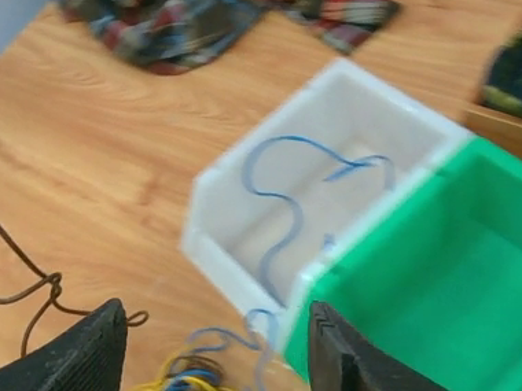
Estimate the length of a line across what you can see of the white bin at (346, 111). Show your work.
True size ≈ 18.3 cm
Edge pixels: (218, 287), (395, 88)
Size in the image = √((395 − 218)² + (287 − 88)²) = 266 px
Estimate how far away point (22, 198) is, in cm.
57.2
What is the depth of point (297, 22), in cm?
57.8
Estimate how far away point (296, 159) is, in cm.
45.9
